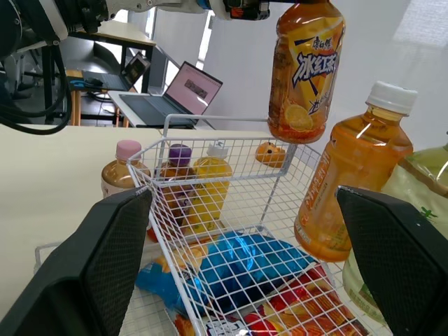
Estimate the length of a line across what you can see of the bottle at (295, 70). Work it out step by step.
Actual size ≈ 5.3 cm
Edge pixels: (273, 68), (336, 74)
Size in the image = √((336 - 273)² + (74 - 68)²) = 63 px
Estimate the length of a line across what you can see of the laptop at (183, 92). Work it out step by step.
Actual size ≈ 34.8 cm
Edge pixels: (138, 116), (213, 77)
Size in the image = √((213 - 138)² + (116 - 77)²) = 85 px
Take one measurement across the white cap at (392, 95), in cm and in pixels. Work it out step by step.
Actual size ≈ 1.6 cm
Edge pixels: (388, 110), (395, 86)
Size in the image = √((395 - 388)² + (110 - 86)²) = 25 px
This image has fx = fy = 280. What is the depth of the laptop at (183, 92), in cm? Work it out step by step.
Depth = focal length × actual size / size in the image = 280 × 34.8 / 85 = 114.6 cm
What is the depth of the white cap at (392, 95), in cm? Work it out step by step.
Depth = focal length × actual size / size in the image = 280 × 1.6 / 25 = 17.9 cm
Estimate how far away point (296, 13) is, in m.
0.213
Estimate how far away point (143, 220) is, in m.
0.093
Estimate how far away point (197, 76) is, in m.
1.200
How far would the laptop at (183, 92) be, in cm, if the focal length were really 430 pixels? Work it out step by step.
Depth = focal length × actual size / size in the image = 430 × 34.8 / 85 = 176.0 cm
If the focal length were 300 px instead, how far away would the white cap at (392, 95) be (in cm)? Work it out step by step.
Depth = focal length × actual size / size in the image = 300 × 1.6 / 25 = 19.2 cm
